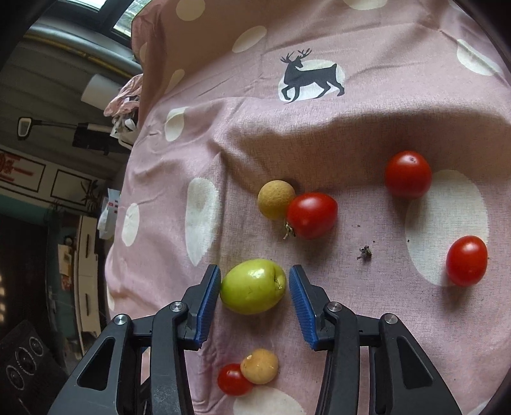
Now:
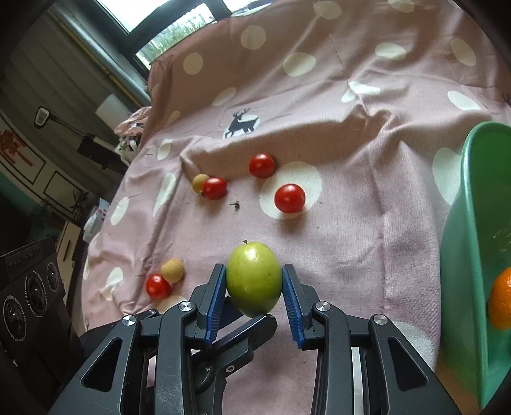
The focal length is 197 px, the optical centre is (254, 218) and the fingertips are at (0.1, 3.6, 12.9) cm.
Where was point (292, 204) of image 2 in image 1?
[474, 277]
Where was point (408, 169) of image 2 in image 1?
out of view
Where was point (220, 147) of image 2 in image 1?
[308, 124]
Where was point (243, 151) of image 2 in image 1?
[362, 136]
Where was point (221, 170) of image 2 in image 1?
[311, 169]
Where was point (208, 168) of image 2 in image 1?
[282, 164]
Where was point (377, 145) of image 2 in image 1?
out of view
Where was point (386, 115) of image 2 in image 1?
out of view
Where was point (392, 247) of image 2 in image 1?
out of view
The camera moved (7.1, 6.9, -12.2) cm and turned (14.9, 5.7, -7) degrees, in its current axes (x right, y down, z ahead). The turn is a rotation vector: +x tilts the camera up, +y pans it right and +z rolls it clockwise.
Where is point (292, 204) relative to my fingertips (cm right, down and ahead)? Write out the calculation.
In image 1: (474, 277)
Lens distortion: too large to triangulate
Estimated depth ≈ 17.1 cm
Right of the camera = (x − centre x) × depth ÷ focal length = (292 − 254) × 17.1 ÷ 197 = 3.3 cm
Down from the camera = (y − centre y) × depth ÷ focal length = (204 − 218) × 17.1 ÷ 197 = -1.2 cm
Offset = (right, down, depth) − fingertips = (3.3, -1.2, 17.1) − (0.1, 3.6, 12.9) = (3.2, -4.8, 4.2) cm
If I closed now, would that point be between the fingertips? no
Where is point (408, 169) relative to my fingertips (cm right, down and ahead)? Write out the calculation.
In image 1: out of view, so can't triangulate
Estimated depth ≈ 11.6 cm
Right of the camera ≈ 12.0 cm
Down from the camera ≈ -3.8 cm
Offset = (right, down, depth) − fingertips = (12.0, -3.8, 11.6) − (0.1, 3.6, 12.9) = (11.9, -7.4, -1.3) cm
If I closed now, would that point be between the fingertips? no
